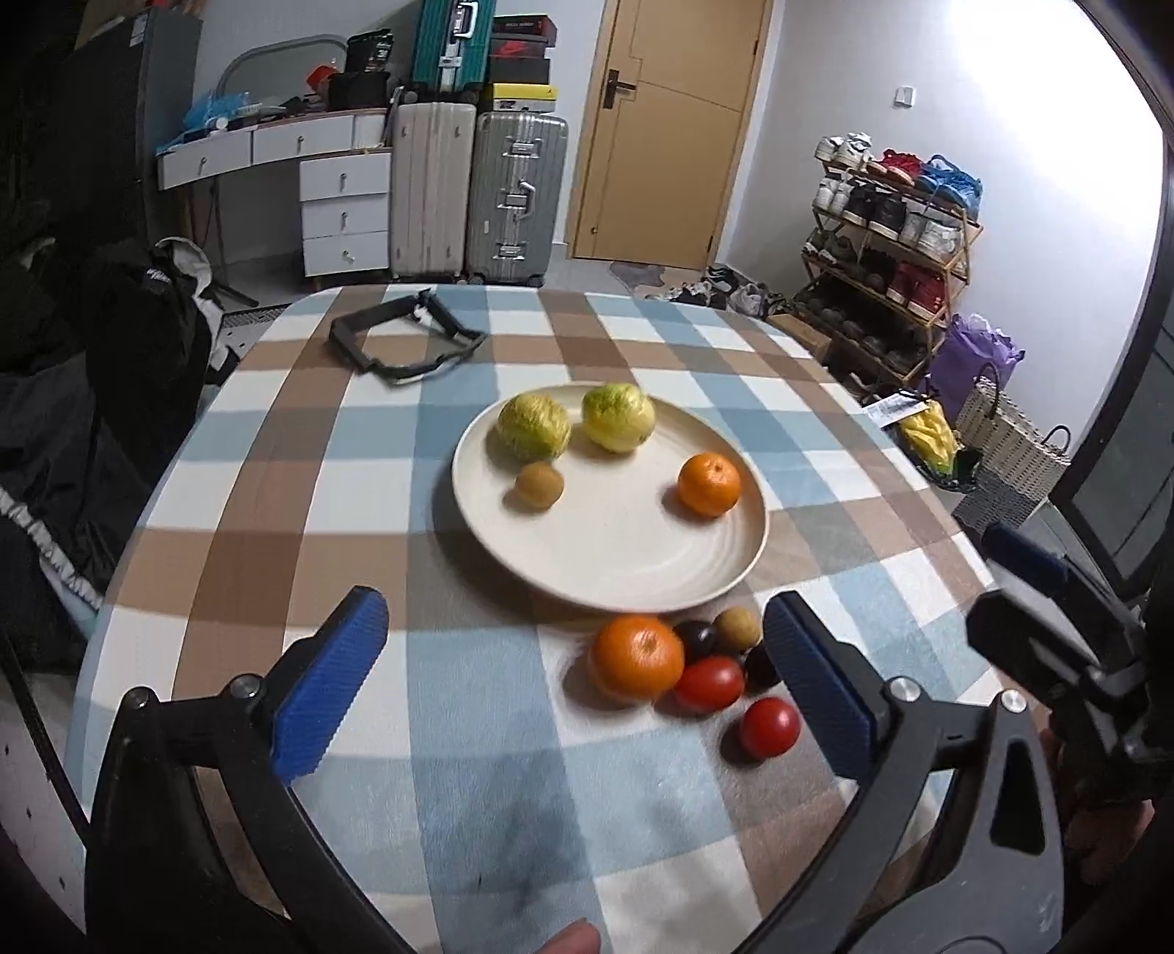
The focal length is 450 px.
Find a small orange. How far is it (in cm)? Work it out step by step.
Pixel: (709, 485)
Opposite edges: (684, 509), (732, 462)
Apparent span = sqrt((732 - 684)^2 + (509 - 462)^2) = 67 px
Physical span: about 4.4 cm
Depth = focal length * physical span / apparent span = 450 * 4.4 / 67 = 29.6 cm
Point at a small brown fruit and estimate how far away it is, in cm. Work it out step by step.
Pixel: (540, 486)
Opposite edges: (520, 469), (554, 503)
Apparent span = sqrt((554 - 520)^2 + (503 - 469)^2) = 48 px
Physical span: about 2.8 cm
Depth = focal length * physical span / apparent span = 450 * 2.8 / 48 = 26.2 cm
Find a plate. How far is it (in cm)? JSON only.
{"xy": [632, 566], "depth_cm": 25.1}
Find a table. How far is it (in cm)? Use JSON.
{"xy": [470, 771], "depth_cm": 15.4}
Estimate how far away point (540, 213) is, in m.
1.565
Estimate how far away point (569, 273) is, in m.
2.066
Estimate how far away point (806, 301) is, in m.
1.636
